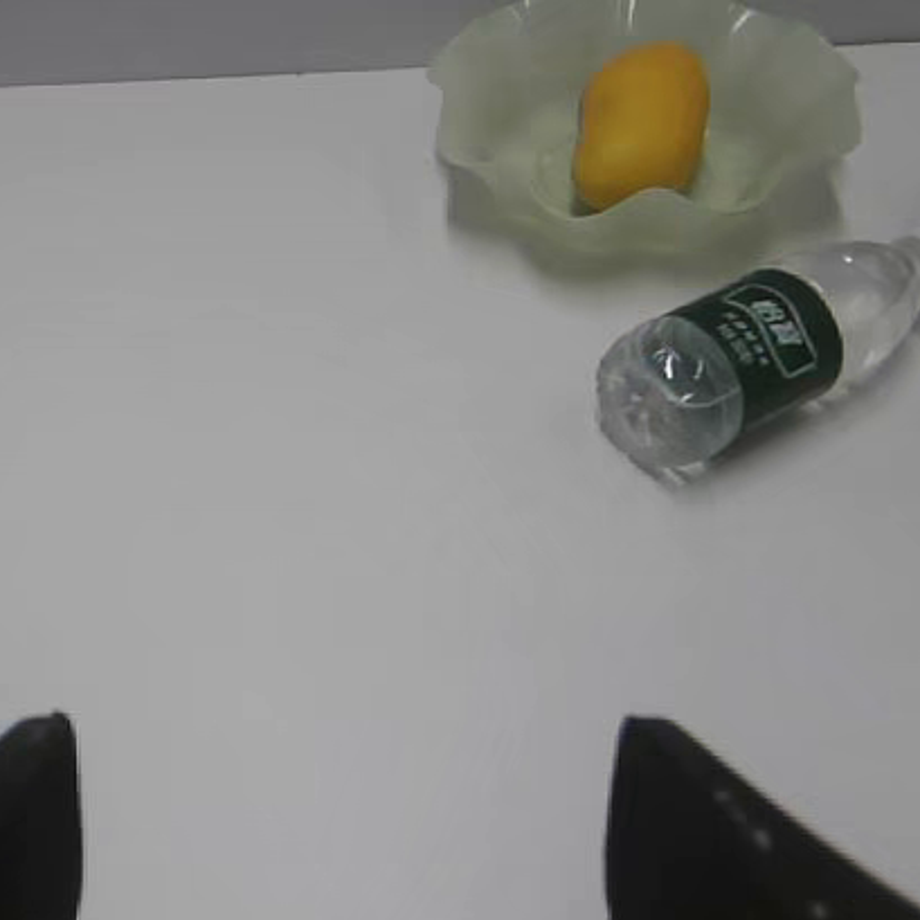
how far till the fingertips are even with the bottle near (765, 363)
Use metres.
approx. 0.311 m

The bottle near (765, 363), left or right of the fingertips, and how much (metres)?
right 0.165 m

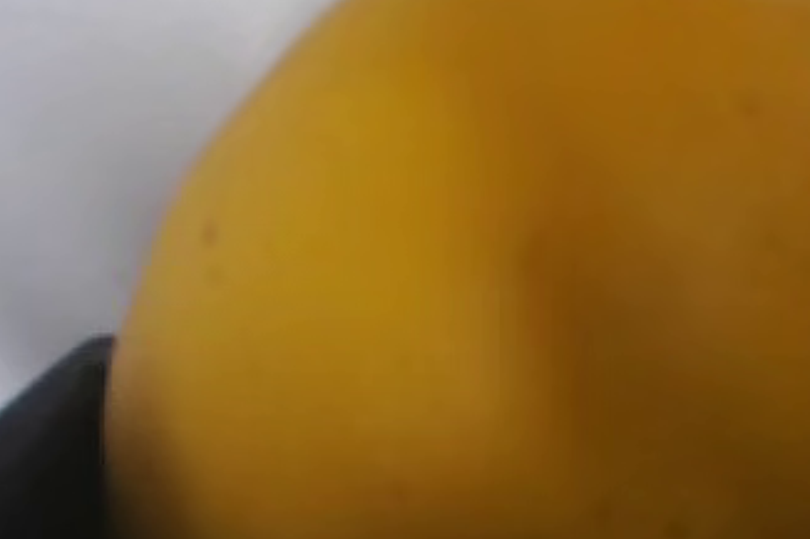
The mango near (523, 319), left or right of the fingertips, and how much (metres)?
right 0.001 m

